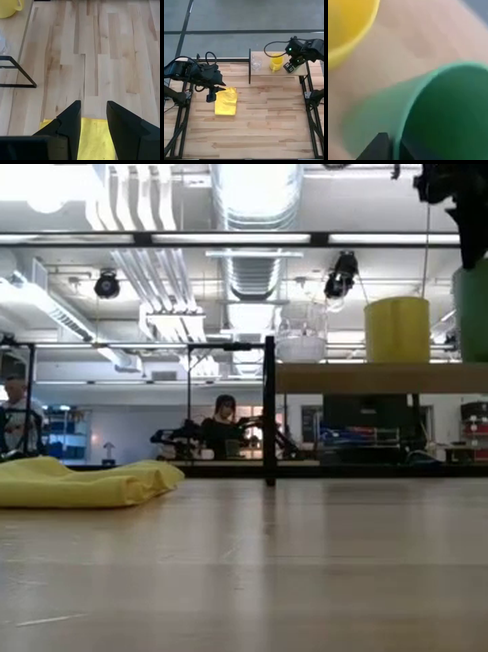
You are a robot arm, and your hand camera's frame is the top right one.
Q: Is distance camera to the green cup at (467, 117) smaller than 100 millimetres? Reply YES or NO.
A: NO
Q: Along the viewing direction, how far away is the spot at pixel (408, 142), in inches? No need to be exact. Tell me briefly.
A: The camera sees the spot at pixel (408, 142) at a depth of 4 inches.
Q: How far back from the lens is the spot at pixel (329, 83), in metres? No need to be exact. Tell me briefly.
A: In camera coordinates, the spot at pixel (329, 83) has a depth of 0.22 metres.
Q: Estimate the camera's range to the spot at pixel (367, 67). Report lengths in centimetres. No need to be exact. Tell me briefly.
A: Measured from the camera, the spot at pixel (367, 67) is 23 centimetres away.
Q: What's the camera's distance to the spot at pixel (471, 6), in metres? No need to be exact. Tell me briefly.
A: The depth of the spot at pixel (471, 6) is 1.48 metres.
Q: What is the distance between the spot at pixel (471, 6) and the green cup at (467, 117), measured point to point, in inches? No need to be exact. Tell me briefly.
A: The spot at pixel (471, 6) and the green cup at (467, 117) are 56 inches apart.
